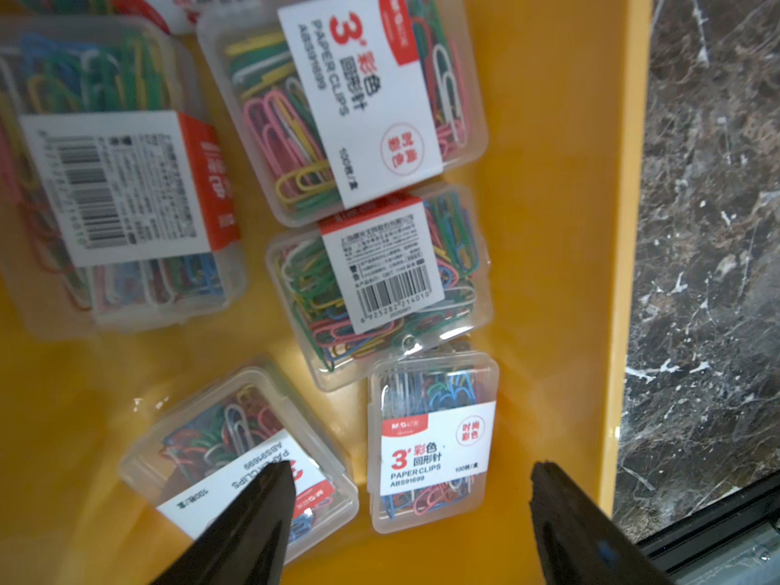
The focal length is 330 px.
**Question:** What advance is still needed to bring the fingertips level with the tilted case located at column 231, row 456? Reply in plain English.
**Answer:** Roughly 1.1 centimeters.

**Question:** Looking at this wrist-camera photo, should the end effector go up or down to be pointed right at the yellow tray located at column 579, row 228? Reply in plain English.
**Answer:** Go up to aim at the yellow tray.

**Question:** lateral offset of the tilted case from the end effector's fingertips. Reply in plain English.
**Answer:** Roughly 5.9 centimeters to the left.

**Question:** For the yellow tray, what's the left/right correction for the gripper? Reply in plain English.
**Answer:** Best guess: 4.4 centimeters to the right.

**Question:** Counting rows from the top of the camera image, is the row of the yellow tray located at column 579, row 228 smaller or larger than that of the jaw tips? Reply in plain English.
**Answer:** The row number is smaller for the yellow tray located at column 579, row 228.

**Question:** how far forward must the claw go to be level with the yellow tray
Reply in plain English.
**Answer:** Approx. 2.1 centimeters.

